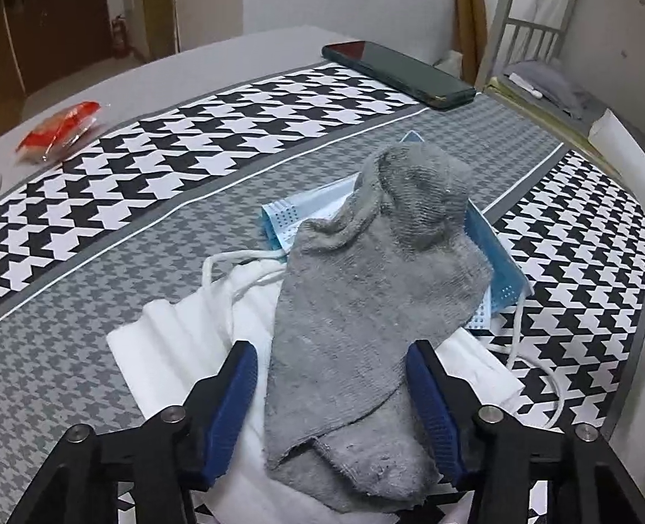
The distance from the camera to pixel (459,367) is 0.1 m.
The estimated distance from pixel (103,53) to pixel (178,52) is 1.9 m.
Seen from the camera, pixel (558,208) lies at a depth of 0.2 m.
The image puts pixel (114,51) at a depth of 2.4 m.
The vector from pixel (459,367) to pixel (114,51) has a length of 3.8 m.
